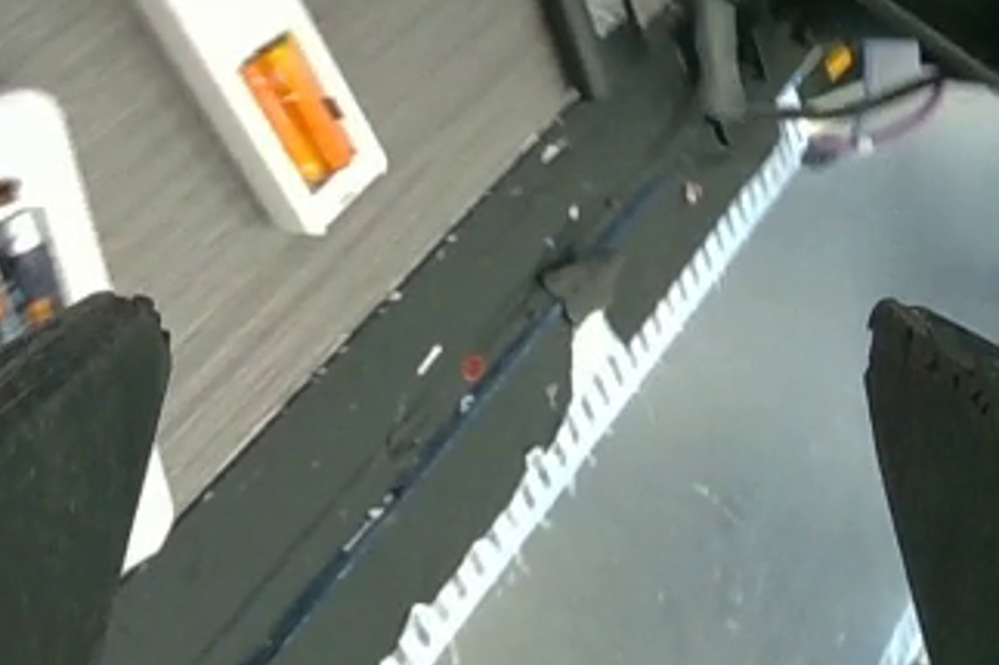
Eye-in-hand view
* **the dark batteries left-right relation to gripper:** left
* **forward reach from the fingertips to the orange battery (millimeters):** 155
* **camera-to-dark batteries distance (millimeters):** 288
